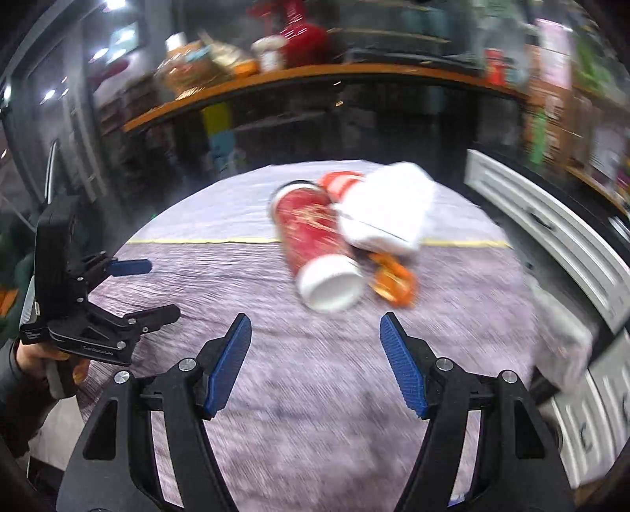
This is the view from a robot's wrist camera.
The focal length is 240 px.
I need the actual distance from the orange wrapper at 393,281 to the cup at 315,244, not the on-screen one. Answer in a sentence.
They're about 4 inches apart.
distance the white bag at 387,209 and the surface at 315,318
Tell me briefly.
Best guess: 6 inches.
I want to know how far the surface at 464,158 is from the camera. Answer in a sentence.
The surface at 464,158 sits about 46 inches away.
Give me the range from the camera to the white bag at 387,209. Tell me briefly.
Depth: 10 inches.
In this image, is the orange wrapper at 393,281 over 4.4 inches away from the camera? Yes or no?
yes
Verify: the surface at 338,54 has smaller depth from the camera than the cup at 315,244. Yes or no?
no
